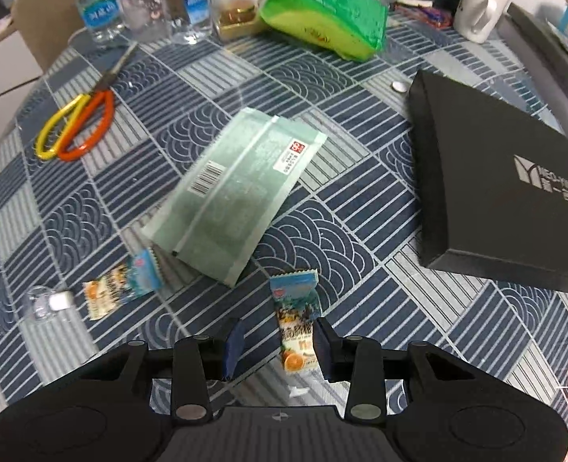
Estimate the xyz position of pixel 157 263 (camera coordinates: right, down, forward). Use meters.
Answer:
(-0.093, 0.023, 0.203)

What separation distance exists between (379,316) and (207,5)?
38.7 cm

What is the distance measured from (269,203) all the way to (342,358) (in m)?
0.144

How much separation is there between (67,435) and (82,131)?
33.1 centimetres

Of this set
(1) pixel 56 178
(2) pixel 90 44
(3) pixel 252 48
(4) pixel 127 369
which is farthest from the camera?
(2) pixel 90 44

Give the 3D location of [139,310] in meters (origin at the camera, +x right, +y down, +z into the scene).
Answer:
(-0.107, 0.058, 0.196)

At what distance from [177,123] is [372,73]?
0.221 metres

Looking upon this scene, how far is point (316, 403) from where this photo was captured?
0.574 feet

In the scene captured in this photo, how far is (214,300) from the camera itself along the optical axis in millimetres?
201

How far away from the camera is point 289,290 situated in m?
0.196

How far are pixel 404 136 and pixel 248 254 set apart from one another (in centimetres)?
18.8

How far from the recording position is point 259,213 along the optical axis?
0.213m

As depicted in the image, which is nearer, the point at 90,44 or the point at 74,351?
the point at 74,351

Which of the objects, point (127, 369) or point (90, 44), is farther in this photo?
point (90, 44)

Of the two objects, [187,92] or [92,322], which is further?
[187,92]

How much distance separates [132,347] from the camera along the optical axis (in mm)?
75

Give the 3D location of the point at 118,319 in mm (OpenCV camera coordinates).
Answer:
(-125, 65, 192)

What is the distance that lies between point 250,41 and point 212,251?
279 mm

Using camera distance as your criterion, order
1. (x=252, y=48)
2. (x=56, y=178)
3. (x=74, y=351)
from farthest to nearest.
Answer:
(x=252, y=48) → (x=56, y=178) → (x=74, y=351)

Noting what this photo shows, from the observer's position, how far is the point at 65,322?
0.188 meters

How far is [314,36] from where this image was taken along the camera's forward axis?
27.4 centimetres

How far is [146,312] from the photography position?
0.196 m

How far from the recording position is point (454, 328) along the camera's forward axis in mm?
195
